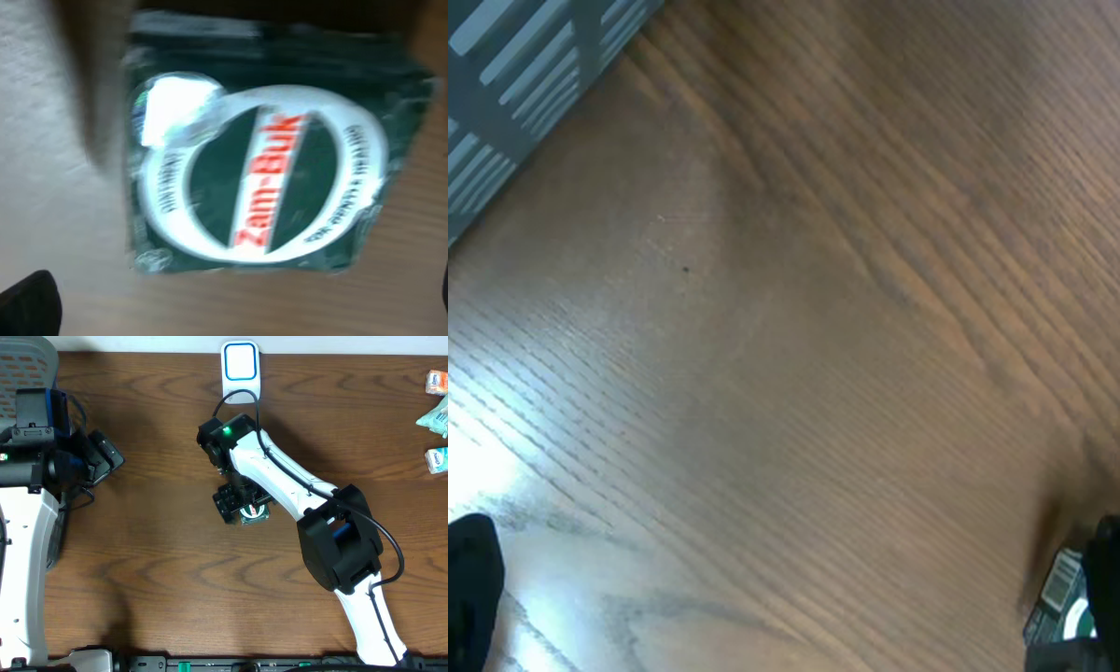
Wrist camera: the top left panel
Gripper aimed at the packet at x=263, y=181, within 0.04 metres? yes
